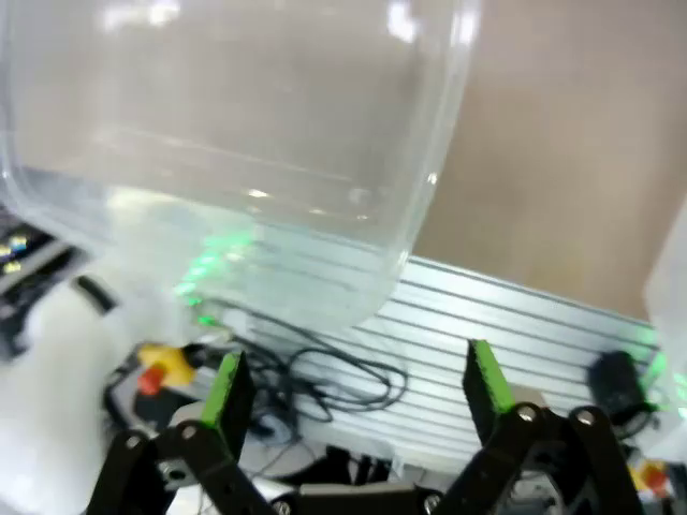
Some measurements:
The point at (526, 339) or the point at (454, 91), which one's closer?

point at (454, 91)

What distance separates the point at (97, 107) from the camera? I need it in inches. Just the number.

11.4

Please tell me the depth of the point at (108, 140) as seen from the camera. I need it in inches. Just the number.

11.9

how far away is the point at (513, 60) from the camera in this shot
I need it in inches. Just the number.

7.9

How far off is the point at (491, 43) from whoever took this picture? I need it in inches. Just the number.

7.9

What is the distance between the camera and the point at (334, 277)? I need it in inches. Just the number.

19.0

